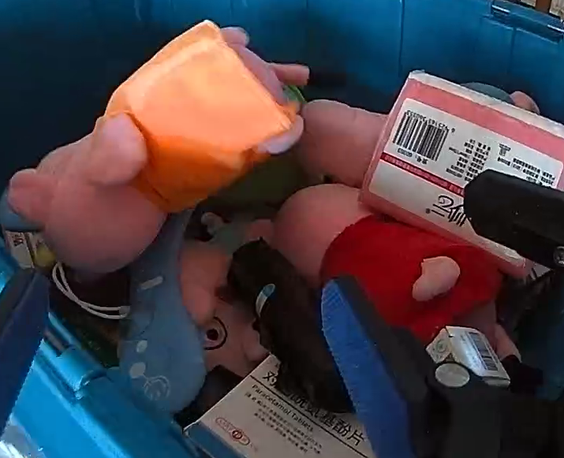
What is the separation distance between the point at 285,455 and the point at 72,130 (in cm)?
47.1

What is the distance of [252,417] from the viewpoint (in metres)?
0.20

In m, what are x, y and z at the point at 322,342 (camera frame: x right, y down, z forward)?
(0.020, 0.054, 0.226)

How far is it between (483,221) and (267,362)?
137mm

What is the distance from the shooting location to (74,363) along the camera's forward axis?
4.91 inches

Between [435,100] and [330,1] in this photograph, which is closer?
[435,100]

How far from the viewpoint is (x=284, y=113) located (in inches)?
9.77

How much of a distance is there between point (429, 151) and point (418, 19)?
0.571 ft

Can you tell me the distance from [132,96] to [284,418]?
7.30 inches

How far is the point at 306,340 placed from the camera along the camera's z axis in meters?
0.23

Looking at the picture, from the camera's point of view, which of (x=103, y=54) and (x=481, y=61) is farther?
(x=103, y=54)

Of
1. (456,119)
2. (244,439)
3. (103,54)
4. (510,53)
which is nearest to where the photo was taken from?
(244,439)

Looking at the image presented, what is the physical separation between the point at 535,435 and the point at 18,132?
54.1 centimetres

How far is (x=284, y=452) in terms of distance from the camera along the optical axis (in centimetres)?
19.7

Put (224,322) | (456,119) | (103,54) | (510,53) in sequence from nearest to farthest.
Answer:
(456,119) < (224,322) < (510,53) < (103,54)

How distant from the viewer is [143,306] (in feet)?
0.88

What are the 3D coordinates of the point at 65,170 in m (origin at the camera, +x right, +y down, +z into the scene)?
(-0.127, -0.033, 0.264)

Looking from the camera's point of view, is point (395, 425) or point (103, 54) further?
point (103, 54)

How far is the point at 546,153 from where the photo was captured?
0.769ft

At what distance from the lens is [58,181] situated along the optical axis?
263mm

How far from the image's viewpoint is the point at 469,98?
0.844 ft

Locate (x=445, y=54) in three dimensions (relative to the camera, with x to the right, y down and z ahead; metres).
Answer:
(0.144, -0.140, 0.378)

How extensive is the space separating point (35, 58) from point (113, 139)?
297 millimetres
